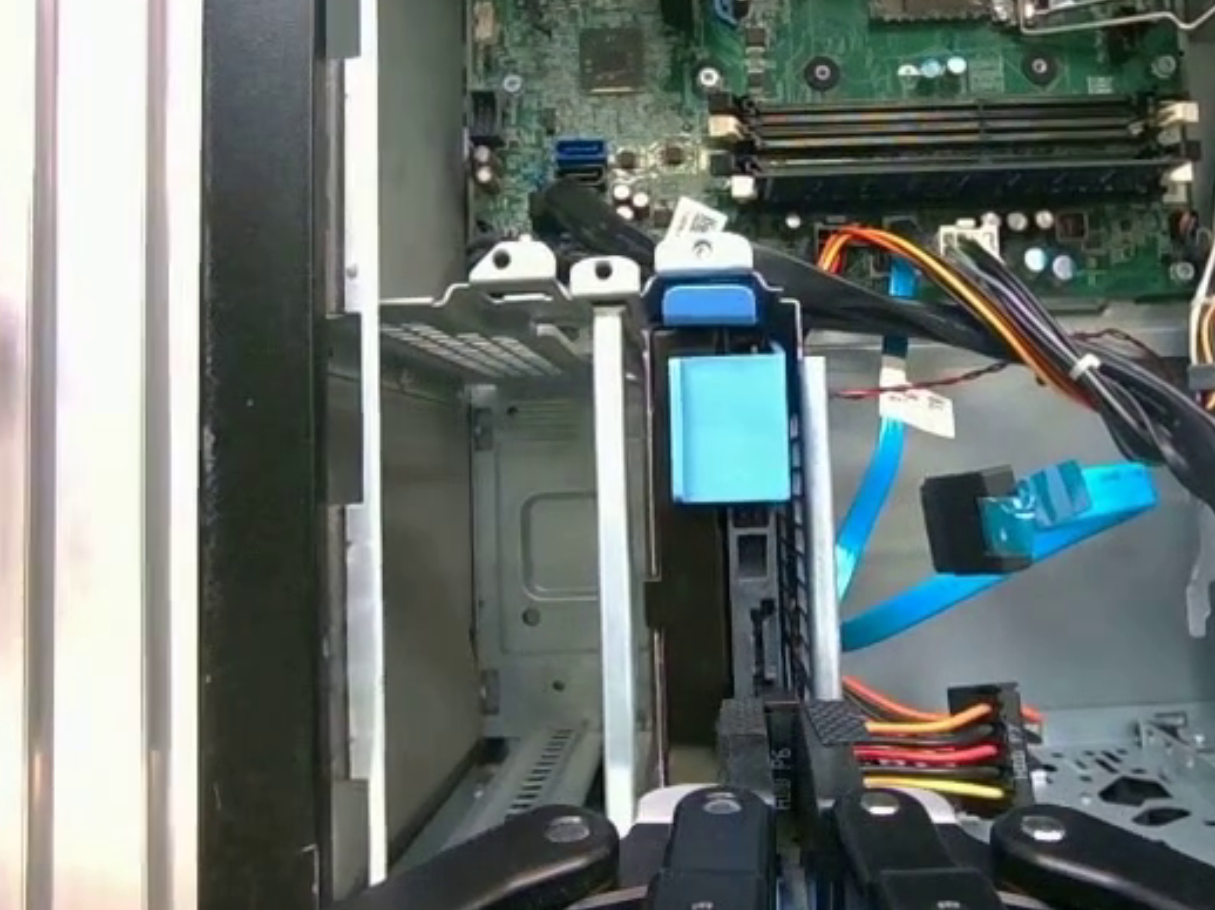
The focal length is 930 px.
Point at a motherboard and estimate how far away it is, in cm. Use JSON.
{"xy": [747, 24], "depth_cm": 31.8}
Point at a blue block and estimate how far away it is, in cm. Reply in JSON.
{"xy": [732, 416], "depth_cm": 16.6}
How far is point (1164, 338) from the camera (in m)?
0.316
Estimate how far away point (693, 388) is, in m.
0.166
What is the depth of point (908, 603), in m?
0.212
